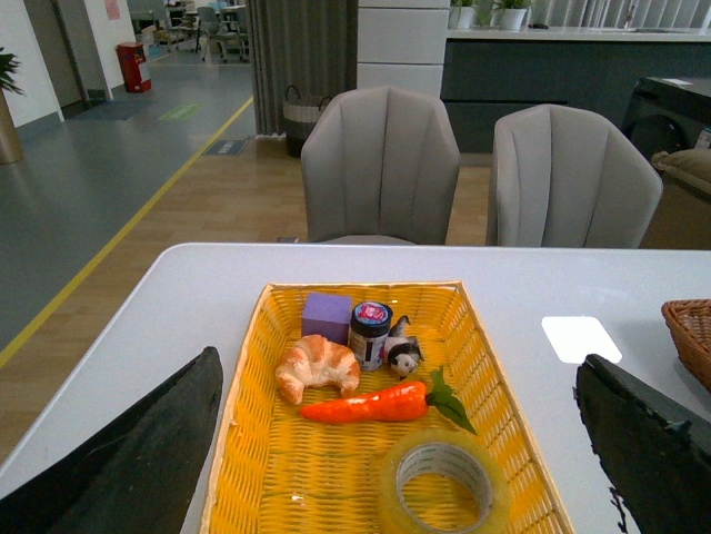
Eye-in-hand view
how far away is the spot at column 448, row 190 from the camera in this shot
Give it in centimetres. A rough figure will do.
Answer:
123 cm
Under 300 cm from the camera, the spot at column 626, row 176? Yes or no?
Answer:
Yes
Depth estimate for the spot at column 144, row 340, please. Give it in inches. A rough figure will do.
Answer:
24 in
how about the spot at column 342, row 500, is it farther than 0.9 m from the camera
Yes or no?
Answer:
No
